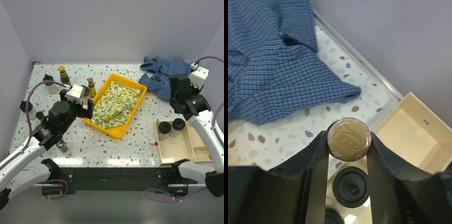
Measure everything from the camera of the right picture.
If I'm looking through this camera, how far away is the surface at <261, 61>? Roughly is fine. 36 cm
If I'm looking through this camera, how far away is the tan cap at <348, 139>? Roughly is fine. 12 cm
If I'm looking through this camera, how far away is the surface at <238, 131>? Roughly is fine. 42 cm
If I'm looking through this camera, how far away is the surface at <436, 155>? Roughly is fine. 41 cm
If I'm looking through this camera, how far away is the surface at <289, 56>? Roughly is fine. 37 cm
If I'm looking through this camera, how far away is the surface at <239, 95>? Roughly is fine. 36 cm
